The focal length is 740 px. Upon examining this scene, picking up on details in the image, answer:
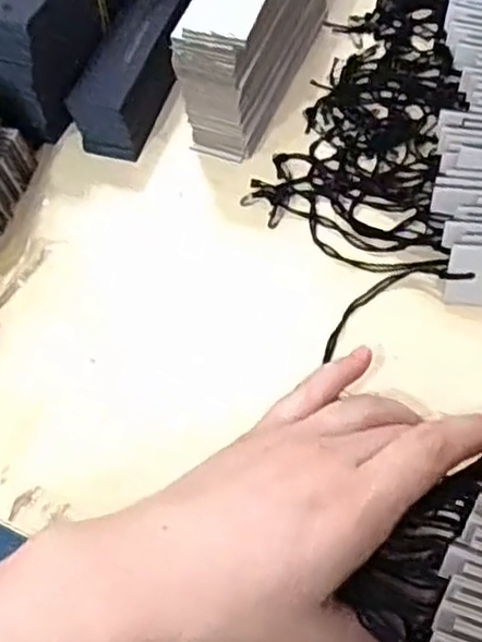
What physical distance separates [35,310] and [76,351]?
34 mm

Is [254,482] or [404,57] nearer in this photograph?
[254,482]

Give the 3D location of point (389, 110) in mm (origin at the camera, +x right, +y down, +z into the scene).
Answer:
(83, -117, 411)

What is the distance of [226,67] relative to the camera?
35.0 centimetres

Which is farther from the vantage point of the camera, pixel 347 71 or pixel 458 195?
pixel 347 71

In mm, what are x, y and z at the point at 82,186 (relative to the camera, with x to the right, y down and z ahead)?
(-87, -73, 407)

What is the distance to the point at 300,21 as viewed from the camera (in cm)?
42.0

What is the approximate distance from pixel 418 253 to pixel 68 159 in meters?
0.201

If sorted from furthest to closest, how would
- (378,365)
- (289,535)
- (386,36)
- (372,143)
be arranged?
1. (386,36)
2. (372,143)
3. (378,365)
4. (289,535)

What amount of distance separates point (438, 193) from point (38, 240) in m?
0.204

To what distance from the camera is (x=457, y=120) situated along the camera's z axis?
37.2 centimetres

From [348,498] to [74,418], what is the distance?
5.97 inches

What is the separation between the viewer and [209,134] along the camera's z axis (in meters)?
0.393

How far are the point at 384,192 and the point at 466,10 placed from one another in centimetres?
12.0

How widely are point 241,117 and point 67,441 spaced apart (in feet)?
0.604

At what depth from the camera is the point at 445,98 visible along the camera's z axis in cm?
39.6

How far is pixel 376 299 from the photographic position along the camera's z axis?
35.3 centimetres

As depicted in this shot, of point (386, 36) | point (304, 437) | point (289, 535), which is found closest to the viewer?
point (289, 535)

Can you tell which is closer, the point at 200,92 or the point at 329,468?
the point at 329,468

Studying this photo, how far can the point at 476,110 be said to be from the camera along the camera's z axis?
0.375 meters

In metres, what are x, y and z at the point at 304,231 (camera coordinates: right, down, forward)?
(0.033, -0.046, 0.379)

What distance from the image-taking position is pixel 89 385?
1.142 feet

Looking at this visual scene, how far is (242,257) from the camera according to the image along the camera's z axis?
380 mm
